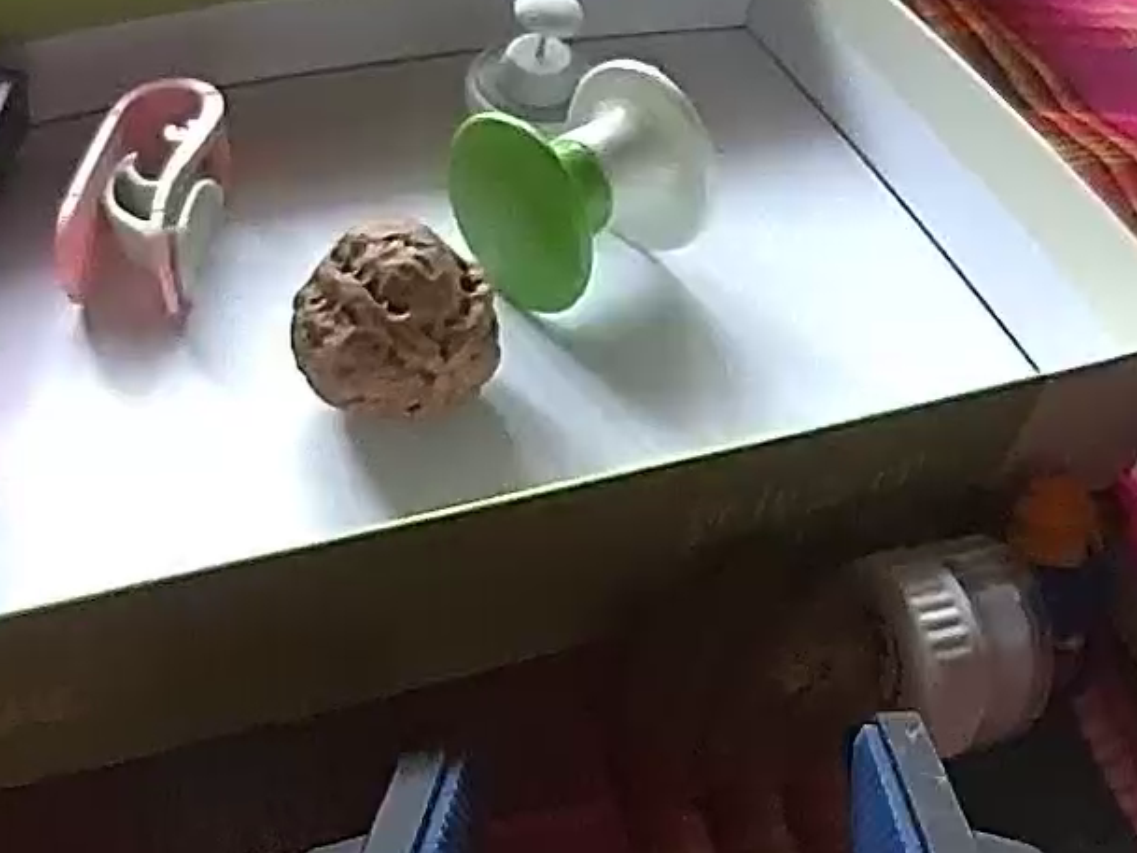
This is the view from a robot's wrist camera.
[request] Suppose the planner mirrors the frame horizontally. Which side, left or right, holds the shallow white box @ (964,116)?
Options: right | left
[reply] left
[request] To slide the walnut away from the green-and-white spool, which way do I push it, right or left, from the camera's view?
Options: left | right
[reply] left
